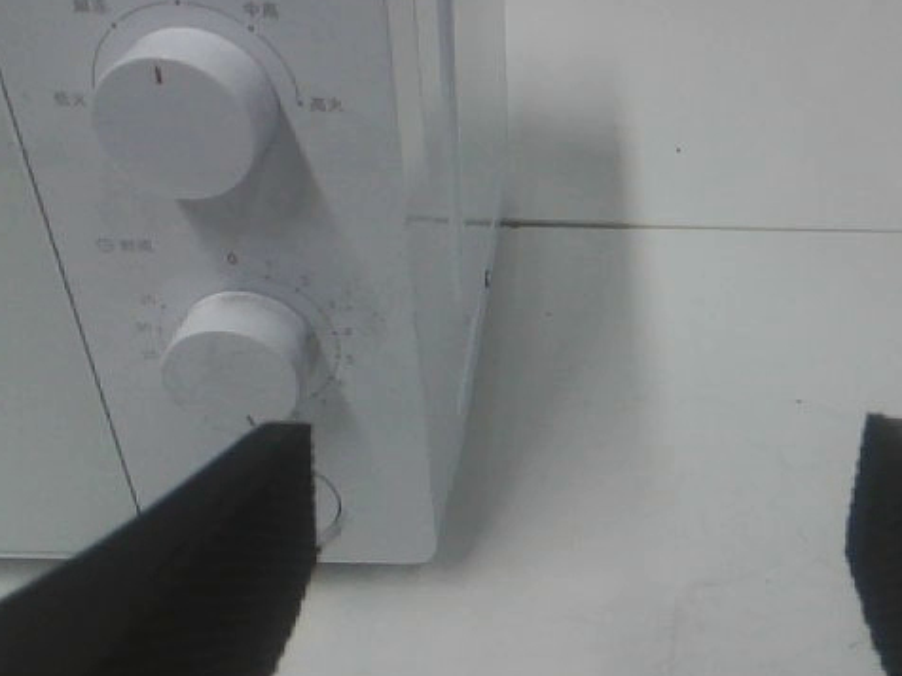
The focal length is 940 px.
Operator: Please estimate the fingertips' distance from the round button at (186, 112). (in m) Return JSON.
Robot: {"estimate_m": 0.149}
